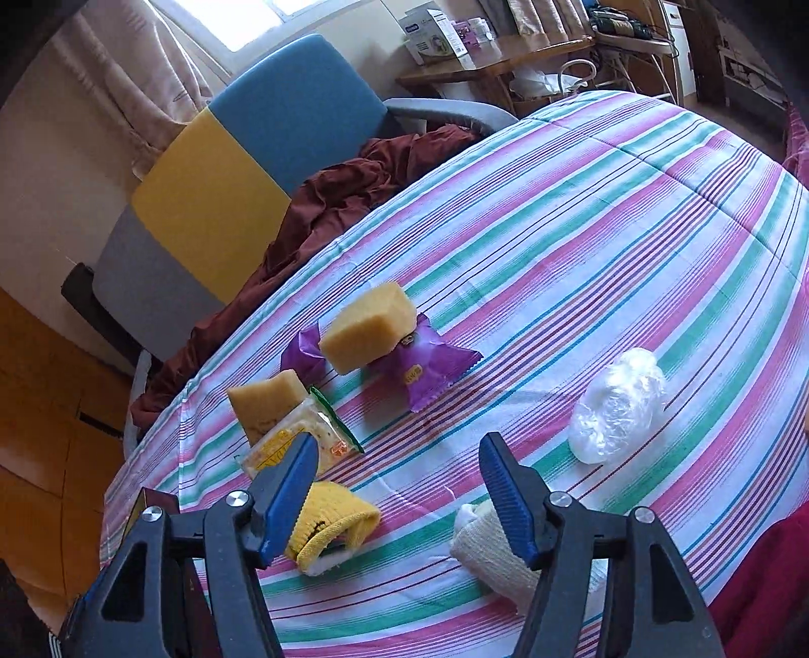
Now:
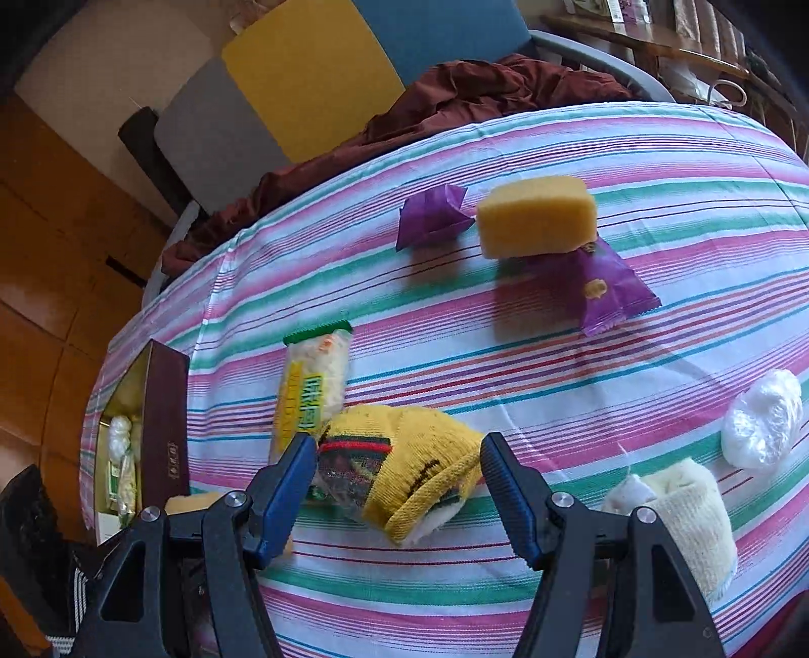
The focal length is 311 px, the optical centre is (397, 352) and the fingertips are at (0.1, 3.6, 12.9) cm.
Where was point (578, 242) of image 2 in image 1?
[393, 343]
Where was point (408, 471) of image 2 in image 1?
[307, 527]
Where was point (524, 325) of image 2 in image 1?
[381, 416]
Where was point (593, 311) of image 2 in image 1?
[416, 392]
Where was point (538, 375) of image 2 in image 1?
[400, 449]
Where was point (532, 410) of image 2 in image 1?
[401, 475]
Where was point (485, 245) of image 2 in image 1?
[336, 368]
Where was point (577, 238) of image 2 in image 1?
[391, 340]
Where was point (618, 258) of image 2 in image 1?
[435, 337]
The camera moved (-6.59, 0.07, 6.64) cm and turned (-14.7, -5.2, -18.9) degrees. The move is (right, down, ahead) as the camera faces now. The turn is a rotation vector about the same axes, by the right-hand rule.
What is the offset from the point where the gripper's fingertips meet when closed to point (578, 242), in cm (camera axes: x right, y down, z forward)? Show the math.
In image 1: (393, 343)
Lens distortion: too large to triangulate
Depth by eye ≈ 13.0 cm
Right of the camera ≈ 9.1 cm
Down from the camera ≈ -5.5 cm
Offset = (right, down, depth) − fingertips = (9.1, -5.5, 13.0) − (0.1, 3.6, 12.9) = (9.0, -9.1, 0.1) cm
Between the fingers? no
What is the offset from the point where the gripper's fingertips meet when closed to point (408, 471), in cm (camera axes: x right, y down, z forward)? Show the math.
In image 1: (307, 527)
Lens distortion: too large to triangulate
Depth by eye ≈ 12.1 cm
Right of the camera ≈ 0.4 cm
Down from the camera ≈ 4.9 cm
Offset = (right, down, depth) − fingertips = (0.4, 4.9, 12.1) − (0.1, 3.6, 12.9) = (0.3, 1.3, -0.8) cm
Between the fingers? yes
